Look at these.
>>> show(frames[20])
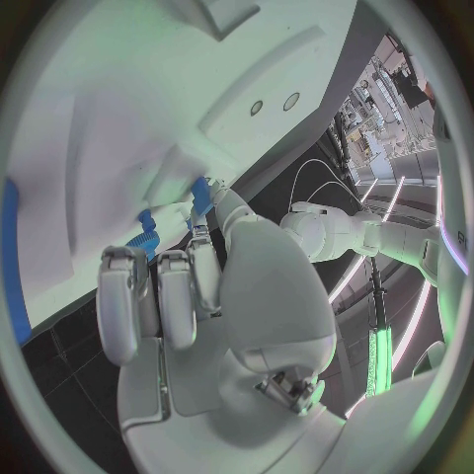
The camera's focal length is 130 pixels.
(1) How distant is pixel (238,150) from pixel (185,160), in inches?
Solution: 2.7
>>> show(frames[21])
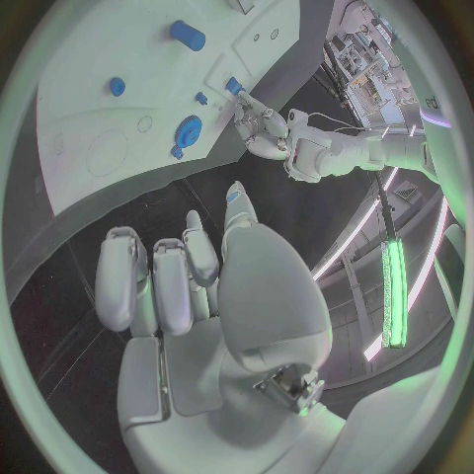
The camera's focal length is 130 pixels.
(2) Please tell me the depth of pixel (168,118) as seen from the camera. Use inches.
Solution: 6.7
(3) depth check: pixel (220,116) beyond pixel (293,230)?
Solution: No
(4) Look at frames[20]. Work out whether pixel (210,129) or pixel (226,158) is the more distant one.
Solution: pixel (226,158)
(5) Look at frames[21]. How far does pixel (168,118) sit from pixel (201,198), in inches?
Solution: 30.4
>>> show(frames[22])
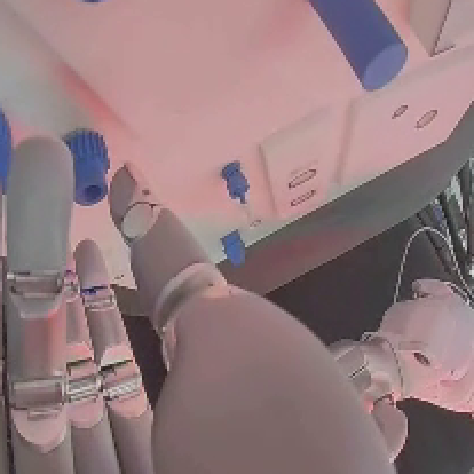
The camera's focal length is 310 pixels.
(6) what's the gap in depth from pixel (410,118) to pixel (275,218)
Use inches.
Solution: 2.8
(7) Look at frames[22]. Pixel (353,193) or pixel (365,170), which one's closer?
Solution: pixel (365,170)
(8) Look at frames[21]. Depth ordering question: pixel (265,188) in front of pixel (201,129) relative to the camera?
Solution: No
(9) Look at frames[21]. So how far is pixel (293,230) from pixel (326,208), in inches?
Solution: 14.4
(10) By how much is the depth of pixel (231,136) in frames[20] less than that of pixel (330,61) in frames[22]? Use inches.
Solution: 1.7
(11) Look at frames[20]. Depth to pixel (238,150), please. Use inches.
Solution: 5.4
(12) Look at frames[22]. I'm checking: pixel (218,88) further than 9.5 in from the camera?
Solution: No
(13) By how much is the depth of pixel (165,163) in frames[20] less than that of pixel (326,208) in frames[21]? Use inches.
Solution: 36.8
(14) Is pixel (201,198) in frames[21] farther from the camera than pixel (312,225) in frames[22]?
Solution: Yes
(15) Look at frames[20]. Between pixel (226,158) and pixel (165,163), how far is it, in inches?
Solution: 2.9
